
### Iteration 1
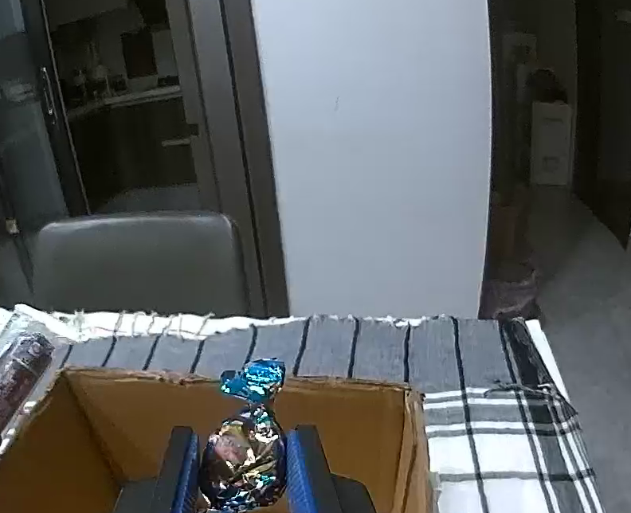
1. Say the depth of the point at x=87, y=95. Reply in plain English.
The scene depth at the point at x=87, y=95 is 3.33 meters.
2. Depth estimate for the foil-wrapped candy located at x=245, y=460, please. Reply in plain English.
Along the camera's viewing axis, the foil-wrapped candy located at x=245, y=460 is 0.11 meters out.
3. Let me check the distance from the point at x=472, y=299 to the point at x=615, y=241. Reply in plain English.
Going straight from the point at x=472, y=299 to the point at x=615, y=241 covers 1.58 meters.
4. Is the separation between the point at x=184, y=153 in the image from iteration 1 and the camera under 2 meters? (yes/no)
No
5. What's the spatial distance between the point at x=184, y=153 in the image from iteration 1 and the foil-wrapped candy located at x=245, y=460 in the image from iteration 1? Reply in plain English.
The actual distance between the point at x=184, y=153 in the image from iteration 1 and the foil-wrapped candy located at x=245, y=460 in the image from iteration 1 is close to 3.43 meters.

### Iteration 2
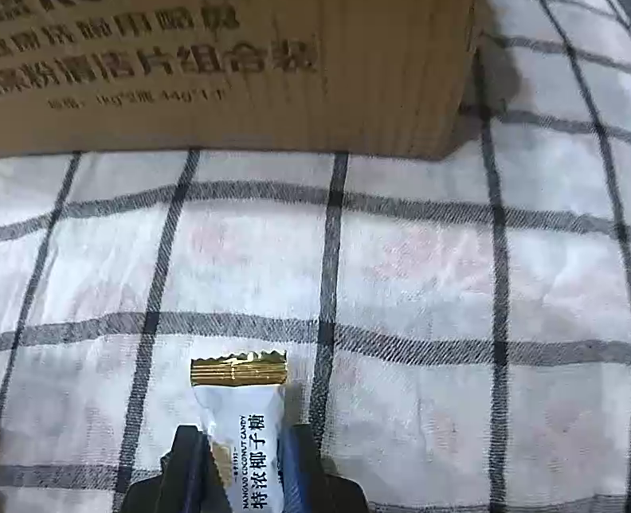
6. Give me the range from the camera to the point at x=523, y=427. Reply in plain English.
Relative to the camera, the point at x=523, y=427 sits at a depth of 0.14 meters.
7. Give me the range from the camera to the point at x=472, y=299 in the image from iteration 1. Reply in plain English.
Measured from the camera, the point at x=472, y=299 in the image from iteration 1 is 1.45 meters away.

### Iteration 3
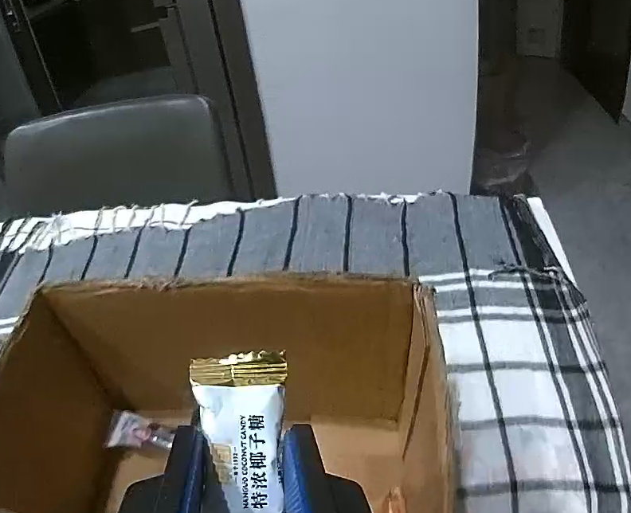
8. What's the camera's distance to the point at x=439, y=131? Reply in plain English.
The scene depth at the point at x=439, y=131 is 1.33 meters.
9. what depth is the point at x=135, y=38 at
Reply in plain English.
The scene depth at the point at x=135, y=38 is 2.98 meters.
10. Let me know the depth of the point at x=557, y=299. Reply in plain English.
The distance between the lens and the point at x=557, y=299 is 0.43 meters.
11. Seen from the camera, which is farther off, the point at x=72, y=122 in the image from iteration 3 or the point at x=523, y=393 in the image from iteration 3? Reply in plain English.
Of the point at x=72, y=122 in the image from iteration 3 and the point at x=523, y=393 in the image from iteration 3, the camera is farther from the point at x=72, y=122 in the image from iteration 3.
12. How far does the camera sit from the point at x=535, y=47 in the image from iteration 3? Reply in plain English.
The depth of the point at x=535, y=47 in the image from iteration 3 is 2.89 meters.

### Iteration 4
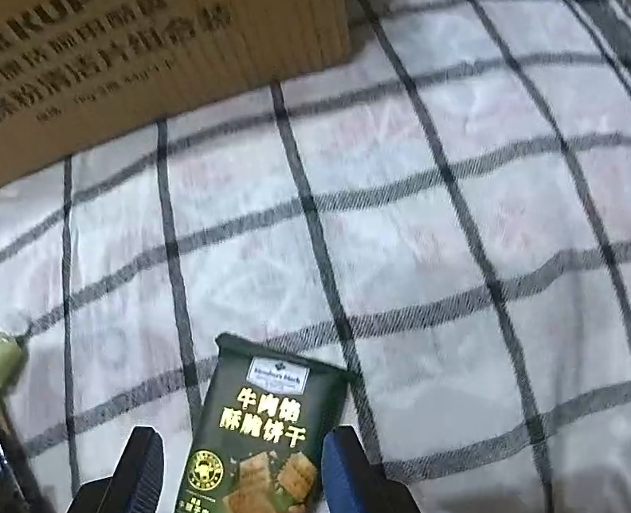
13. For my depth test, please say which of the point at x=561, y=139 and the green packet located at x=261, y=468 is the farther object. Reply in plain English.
Seen from the camera, of the point at x=561, y=139 and the green packet located at x=261, y=468 the further one is the point at x=561, y=139.
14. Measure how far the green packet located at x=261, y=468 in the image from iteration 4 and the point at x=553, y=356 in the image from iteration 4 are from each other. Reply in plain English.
Going straight from the green packet located at x=261, y=468 in the image from iteration 4 to the point at x=553, y=356 in the image from iteration 4 covers 0.11 meters.

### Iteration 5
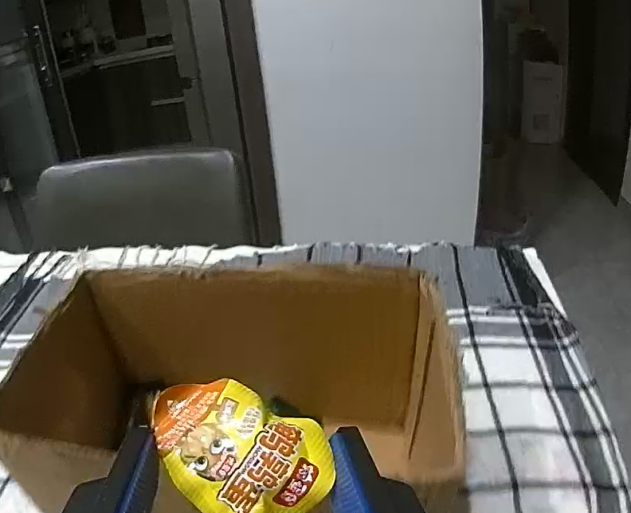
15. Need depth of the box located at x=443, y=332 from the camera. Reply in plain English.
Looking through the camera, the box located at x=443, y=332 is about 0.24 meters away.
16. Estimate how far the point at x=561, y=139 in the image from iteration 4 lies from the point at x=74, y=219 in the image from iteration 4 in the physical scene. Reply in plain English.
The point at x=74, y=219 in the image from iteration 4 and the point at x=561, y=139 in the image from iteration 4 are 0.23 meters apart.
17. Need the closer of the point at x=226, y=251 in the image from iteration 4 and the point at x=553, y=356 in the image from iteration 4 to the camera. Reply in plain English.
From the camera's viewpoint, the closer of the point at x=226, y=251 in the image from iteration 4 and the point at x=553, y=356 in the image from iteration 4 is the point at x=553, y=356 in the image from iteration 4.
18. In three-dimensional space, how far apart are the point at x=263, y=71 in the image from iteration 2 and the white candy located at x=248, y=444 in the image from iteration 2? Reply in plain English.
Straight-line distance, the point at x=263, y=71 in the image from iteration 2 to the white candy located at x=248, y=444 in the image from iteration 2: 0.11 meters.
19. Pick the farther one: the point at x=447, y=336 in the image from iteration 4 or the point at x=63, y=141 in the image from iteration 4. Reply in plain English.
Of the pair the point at x=447, y=336 in the image from iteration 4 and the point at x=63, y=141 in the image from iteration 4, the one farther out is the point at x=63, y=141 in the image from iteration 4.
